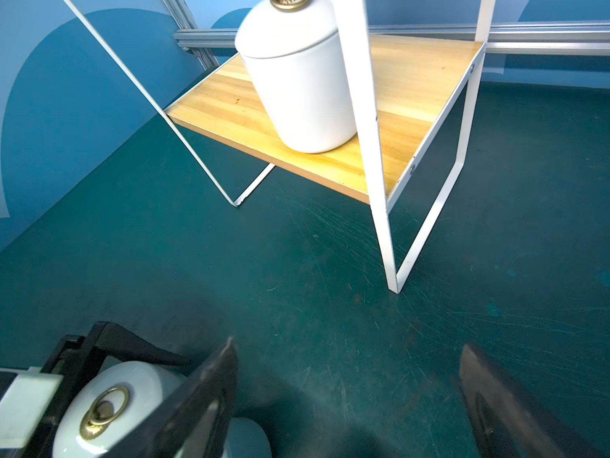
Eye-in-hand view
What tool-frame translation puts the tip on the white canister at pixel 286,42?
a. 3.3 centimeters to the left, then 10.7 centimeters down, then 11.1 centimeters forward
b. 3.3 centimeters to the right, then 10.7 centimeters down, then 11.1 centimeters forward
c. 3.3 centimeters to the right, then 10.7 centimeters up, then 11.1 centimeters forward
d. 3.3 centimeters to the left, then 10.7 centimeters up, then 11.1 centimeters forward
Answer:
d
